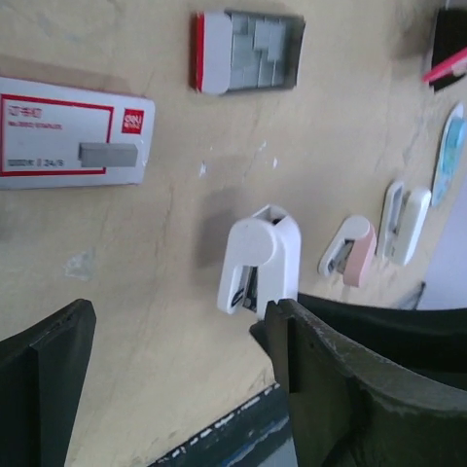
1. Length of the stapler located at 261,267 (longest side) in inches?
2.3in
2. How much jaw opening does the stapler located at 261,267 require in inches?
1.5in
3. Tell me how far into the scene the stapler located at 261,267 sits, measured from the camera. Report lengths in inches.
8.4in
